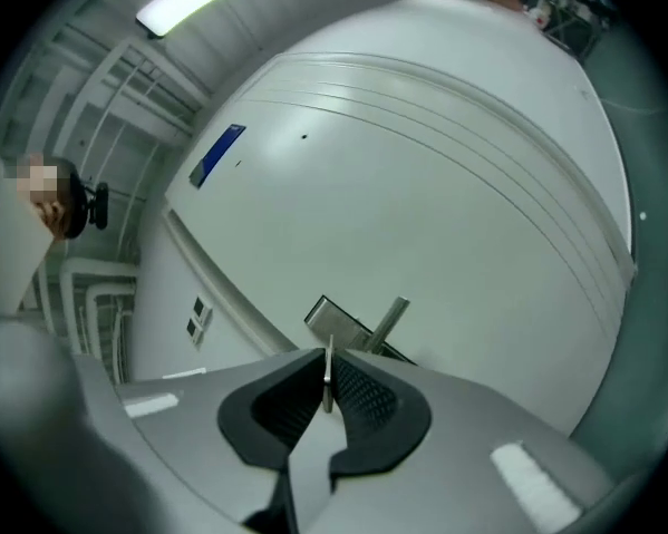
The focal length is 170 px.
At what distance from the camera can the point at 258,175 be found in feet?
1.33

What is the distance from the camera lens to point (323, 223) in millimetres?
352

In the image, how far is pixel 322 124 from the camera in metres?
0.39

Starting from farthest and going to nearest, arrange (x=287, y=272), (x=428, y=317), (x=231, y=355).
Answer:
(x=231, y=355), (x=287, y=272), (x=428, y=317)

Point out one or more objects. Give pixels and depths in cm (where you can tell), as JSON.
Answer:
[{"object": "key", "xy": [327, 378]}, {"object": "lock plate", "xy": [335, 320], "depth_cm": 32.3}]

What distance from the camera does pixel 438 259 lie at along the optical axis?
298 millimetres

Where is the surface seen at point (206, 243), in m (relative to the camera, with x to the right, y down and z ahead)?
(-0.368, -0.068, 0.416)

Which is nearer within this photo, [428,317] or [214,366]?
[428,317]

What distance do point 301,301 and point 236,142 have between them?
0.57 meters

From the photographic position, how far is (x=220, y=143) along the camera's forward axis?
0.47 m

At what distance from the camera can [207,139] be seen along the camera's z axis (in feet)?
1.62

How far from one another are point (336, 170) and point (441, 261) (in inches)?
11.89

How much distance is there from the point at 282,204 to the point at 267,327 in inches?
12.47

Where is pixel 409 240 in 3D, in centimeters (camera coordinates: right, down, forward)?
(14.9, -5.3, 31.3)

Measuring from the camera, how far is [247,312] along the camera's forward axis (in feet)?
1.42

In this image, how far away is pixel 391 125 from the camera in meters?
0.34

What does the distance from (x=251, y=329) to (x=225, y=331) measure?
12.9 cm

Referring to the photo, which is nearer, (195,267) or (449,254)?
(449,254)
